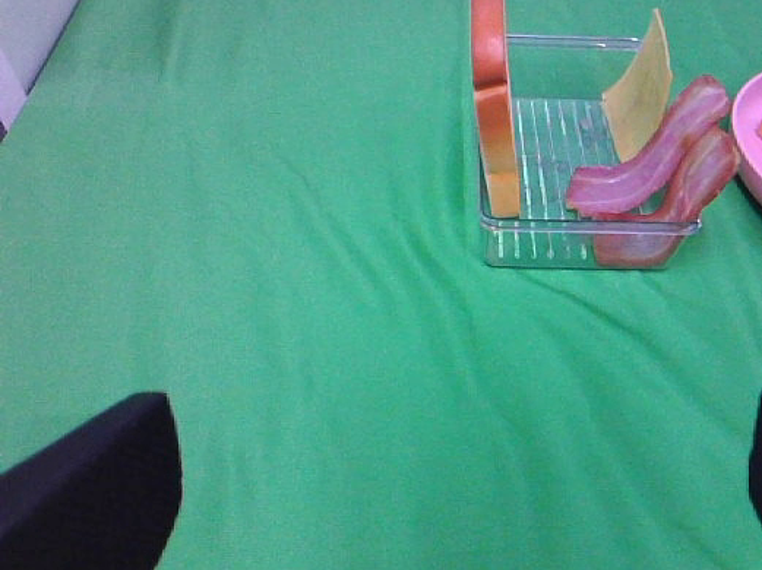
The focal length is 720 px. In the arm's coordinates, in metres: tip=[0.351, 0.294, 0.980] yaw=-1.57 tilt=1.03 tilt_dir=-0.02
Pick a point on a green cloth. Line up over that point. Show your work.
Green cloth: pixel (433, 440)
Going straight down, the gripper lands: below the picture
Gap right in the picture ≈ -0.003 m
Gap up in the picture ≈ 0.107 m
Picture right, in the arm's axes = (cos(yaw), sin(yaw)) = (cos(-1.57), sin(-1.57)) = (0.001, -1.000)
Picture up, in the arm's axes = (-sin(yaw), cos(yaw)) = (1.000, 0.001)
Move = gap right · picture right + gap up · picture up = -0.003 · (0.001, -1.000) + 0.107 · (1.000, 0.001) = (0.107, 0.003) m
Goal = tip + move = (0.351, 0.294) + (0.107, 0.003) = (0.458, 0.297) m
Length of the move = √(0.107² + 0.003²) = 0.107 m
Already lined up (within 0.02 m)? 0.107 ≥ 0.02, so no
